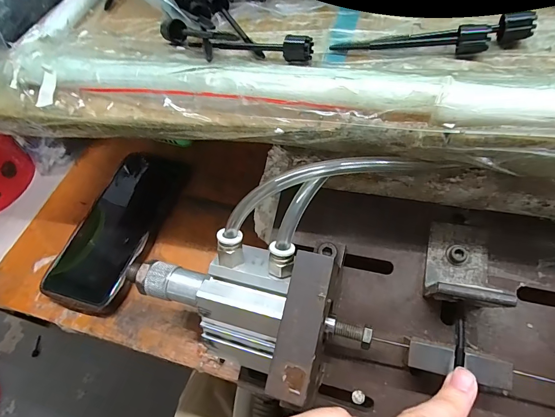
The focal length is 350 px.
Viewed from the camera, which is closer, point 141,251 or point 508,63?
point 508,63

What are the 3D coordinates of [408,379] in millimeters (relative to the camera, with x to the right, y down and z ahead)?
(80, 104, 211)

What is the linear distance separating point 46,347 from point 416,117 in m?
1.257

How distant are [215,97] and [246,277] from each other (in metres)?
0.105

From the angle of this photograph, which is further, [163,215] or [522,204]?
[163,215]

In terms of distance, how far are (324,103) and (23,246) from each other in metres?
0.341

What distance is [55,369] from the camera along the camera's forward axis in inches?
39.68

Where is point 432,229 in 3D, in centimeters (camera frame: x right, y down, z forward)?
(10.1, 1.4, 22.7)

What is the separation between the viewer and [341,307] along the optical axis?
0.759ft

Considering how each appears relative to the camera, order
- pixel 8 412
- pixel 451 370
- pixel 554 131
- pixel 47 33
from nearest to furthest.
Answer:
pixel 554 131, pixel 451 370, pixel 47 33, pixel 8 412

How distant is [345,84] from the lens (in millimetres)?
176

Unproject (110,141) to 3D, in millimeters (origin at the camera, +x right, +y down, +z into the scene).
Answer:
(-199, -80, 412)

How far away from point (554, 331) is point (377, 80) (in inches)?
7.00

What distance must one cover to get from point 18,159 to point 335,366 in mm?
404

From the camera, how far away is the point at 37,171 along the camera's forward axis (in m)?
0.410

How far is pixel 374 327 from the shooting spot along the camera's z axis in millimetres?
224

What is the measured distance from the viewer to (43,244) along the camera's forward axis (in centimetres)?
34.8

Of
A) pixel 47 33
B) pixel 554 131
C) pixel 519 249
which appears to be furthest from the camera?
pixel 47 33

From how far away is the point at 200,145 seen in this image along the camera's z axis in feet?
1.271

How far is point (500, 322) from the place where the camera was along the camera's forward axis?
20.9 centimetres

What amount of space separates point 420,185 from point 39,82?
0.930 feet

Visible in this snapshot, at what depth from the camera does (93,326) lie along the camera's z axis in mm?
292

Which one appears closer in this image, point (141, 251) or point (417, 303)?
point (417, 303)
